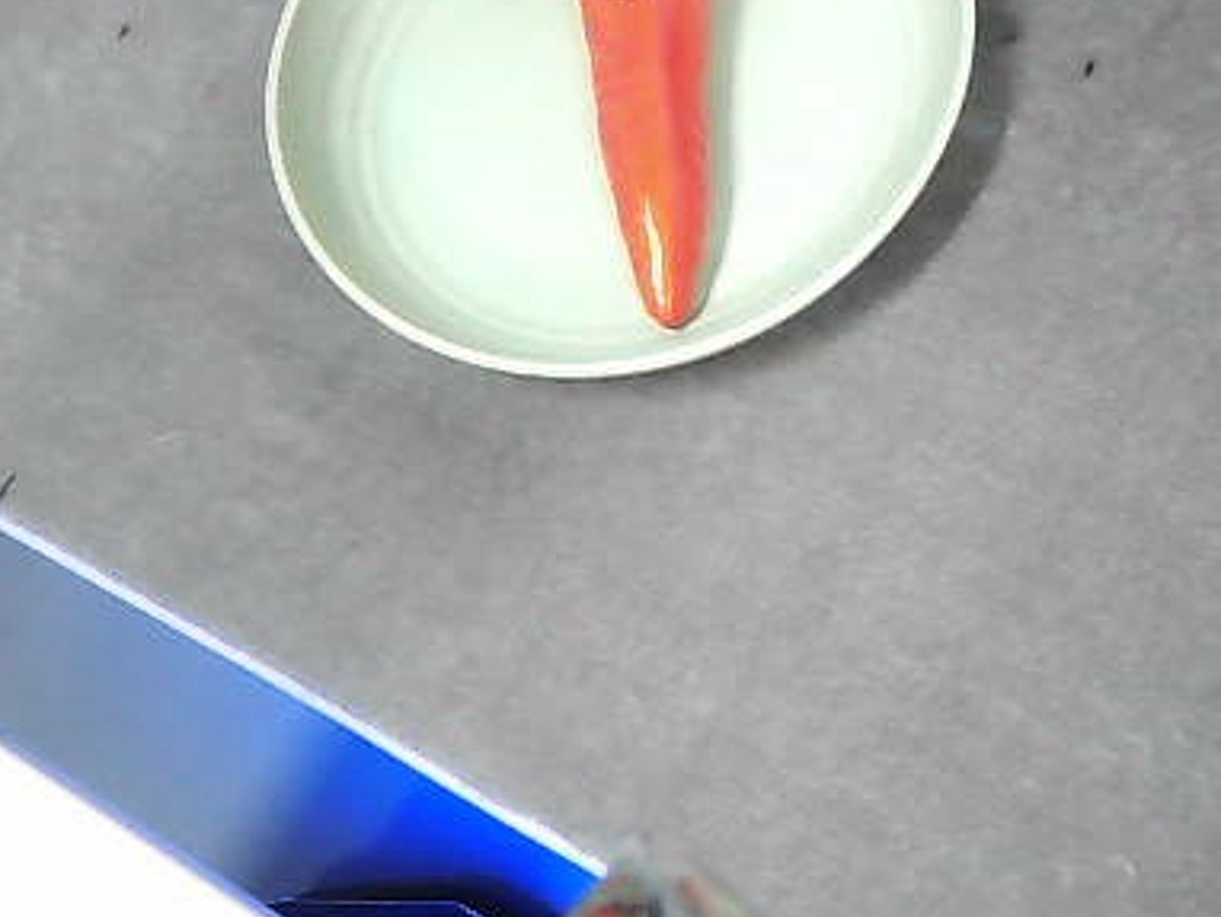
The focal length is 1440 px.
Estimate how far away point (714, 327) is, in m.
0.38
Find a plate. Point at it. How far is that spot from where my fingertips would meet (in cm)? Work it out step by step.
Where the fingertips would meet: at (657, 892), depth ~ 13.4 cm
Plate: at (429, 123), depth ~ 42.1 cm
Ahead = object depth - fingertip depth = 42.1 - 13.4 = 28.7 cm
Right of the fingertips ~ -6.7 cm
Down from the fingertips ~ -16.9 cm
Total distance = sqrt(ahead**2 + right**2 + down**2) = sqrt(28.7**2 + (-6.7)**2 + (-16.9)**2) = 34.0 cm
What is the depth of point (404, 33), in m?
0.43
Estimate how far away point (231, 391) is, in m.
0.41
